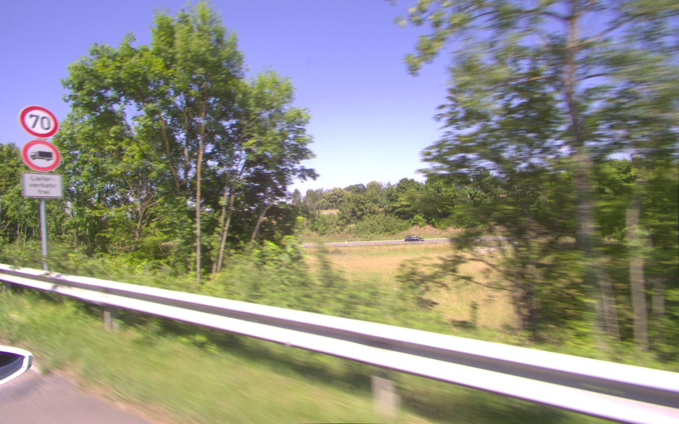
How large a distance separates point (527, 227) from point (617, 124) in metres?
2.98

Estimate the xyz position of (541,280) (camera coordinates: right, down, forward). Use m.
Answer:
(5.10, 1.52, 8.77)

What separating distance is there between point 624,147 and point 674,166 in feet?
4.49

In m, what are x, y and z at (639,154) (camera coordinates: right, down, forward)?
(6.29, -1.29, 7.30)

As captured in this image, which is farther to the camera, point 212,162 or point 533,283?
point 212,162

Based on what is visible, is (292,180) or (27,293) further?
(292,180)

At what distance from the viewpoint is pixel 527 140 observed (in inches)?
323

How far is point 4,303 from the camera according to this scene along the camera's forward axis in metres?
5.79

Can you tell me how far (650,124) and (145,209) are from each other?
19.6 meters

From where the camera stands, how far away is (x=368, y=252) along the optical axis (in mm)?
63529

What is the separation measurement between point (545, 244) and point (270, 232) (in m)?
10.0

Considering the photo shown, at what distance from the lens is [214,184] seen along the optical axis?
14.0 metres

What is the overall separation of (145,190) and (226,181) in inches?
472

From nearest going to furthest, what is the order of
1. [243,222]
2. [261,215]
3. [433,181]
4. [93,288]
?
[93,288] → [433,181] → [261,215] → [243,222]

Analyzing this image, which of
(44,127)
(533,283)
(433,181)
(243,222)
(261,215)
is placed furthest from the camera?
(243,222)

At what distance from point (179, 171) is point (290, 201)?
550cm

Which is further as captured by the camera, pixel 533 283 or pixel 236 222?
pixel 236 222

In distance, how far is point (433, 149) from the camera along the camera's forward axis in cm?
905

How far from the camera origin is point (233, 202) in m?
13.6

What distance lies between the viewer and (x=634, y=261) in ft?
20.2

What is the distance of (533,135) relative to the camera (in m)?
8.33

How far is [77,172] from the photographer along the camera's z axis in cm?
1839

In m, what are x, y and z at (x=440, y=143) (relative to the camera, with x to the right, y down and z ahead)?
(2.53, -1.81, 8.79)
